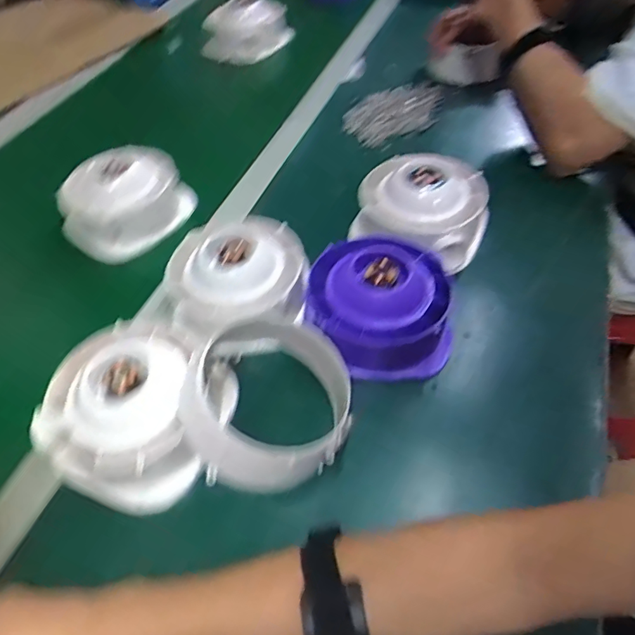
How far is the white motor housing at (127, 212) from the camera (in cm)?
60.5
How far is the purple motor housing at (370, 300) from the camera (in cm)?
44.7
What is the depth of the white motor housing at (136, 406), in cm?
39.8
